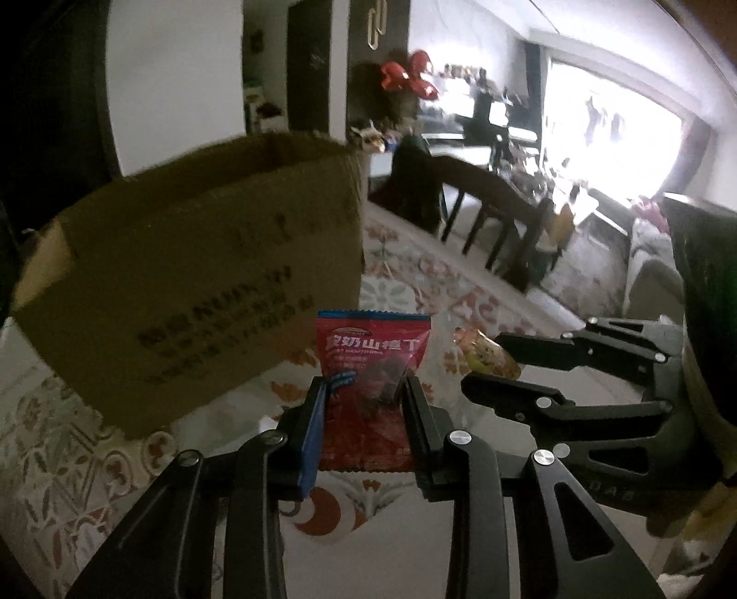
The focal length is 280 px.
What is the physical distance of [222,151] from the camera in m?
0.203

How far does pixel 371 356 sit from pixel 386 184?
544 millimetres

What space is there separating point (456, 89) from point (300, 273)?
11.131 feet

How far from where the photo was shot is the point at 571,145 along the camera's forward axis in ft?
9.184

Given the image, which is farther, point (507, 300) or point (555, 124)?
point (555, 124)

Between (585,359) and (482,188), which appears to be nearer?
(585,359)

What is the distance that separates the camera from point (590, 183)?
2827 mm

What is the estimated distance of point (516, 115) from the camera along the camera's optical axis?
282.4 centimetres

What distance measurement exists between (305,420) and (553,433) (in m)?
0.099

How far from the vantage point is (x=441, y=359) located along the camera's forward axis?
0.769ft

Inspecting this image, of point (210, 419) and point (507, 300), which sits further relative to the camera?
point (507, 300)

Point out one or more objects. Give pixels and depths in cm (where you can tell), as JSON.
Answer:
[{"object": "red snack packet", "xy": [373, 350], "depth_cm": 12.7}, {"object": "open brown cardboard box", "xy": [194, 277], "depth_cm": 12.5}, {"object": "dark wooden chair", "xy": [487, 212]}, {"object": "yellow packet", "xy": [484, 353], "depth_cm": 14.9}]

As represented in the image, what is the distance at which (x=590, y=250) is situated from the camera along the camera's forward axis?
1.952m

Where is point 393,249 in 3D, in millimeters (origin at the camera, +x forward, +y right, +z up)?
(349, 36, 80)

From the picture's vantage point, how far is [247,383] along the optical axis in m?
0.208

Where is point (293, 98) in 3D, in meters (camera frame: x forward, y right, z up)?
(2.412, -0.798, 2.385)

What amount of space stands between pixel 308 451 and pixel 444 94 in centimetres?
335.3

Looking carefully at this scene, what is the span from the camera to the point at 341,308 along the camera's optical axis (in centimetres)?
22.9
